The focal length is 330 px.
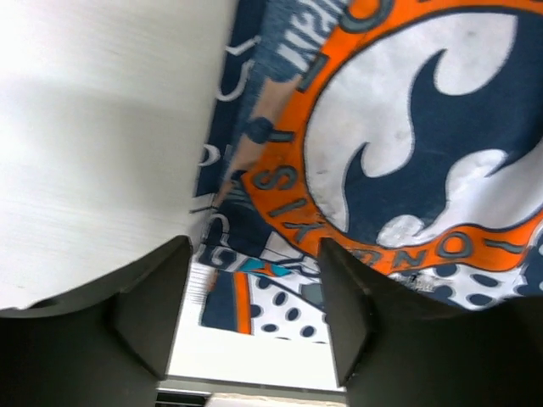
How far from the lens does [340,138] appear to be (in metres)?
0.139

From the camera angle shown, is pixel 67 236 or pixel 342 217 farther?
pixel 67 236

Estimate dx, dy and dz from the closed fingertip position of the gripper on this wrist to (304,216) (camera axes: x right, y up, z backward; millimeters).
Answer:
(25, 12, -16)

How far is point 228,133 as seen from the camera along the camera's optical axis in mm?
139

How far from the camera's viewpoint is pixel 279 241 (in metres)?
0.174

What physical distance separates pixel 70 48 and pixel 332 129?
0.101m

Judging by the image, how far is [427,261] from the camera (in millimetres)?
176

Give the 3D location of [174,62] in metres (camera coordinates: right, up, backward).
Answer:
(-0.033, 0.053, -0.121)

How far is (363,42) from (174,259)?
0.104 meters

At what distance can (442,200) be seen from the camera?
0.485 ft

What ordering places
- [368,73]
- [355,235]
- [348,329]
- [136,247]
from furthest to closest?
1. [136,247]
2. [355,235]
3. [368,73]
4. [348,329]

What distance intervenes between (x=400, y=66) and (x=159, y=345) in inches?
5.05

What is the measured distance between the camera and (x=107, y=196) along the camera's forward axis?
16.5 cm

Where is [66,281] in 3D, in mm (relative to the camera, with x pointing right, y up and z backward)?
(-129, -49, -214)

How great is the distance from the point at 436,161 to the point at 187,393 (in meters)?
0.352

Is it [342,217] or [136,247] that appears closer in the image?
[342,217]

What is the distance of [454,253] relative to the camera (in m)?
0.168

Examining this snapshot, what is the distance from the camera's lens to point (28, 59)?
0.390 feet

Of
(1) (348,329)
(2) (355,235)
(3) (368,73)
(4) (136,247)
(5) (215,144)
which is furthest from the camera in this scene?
(4) (136,247)

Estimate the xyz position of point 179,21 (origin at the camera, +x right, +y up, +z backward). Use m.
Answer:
(-0.029, 0.063, -0.112)

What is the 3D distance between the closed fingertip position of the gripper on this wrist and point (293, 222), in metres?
0.029

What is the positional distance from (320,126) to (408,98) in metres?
0.035

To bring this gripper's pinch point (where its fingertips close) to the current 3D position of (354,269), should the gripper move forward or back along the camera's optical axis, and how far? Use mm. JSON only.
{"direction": "back", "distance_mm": 47}

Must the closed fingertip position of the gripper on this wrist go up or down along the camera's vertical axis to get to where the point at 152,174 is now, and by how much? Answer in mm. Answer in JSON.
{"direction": "up", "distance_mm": 32}

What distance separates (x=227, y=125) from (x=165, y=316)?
0.077 metres

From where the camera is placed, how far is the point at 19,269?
205 millimetres
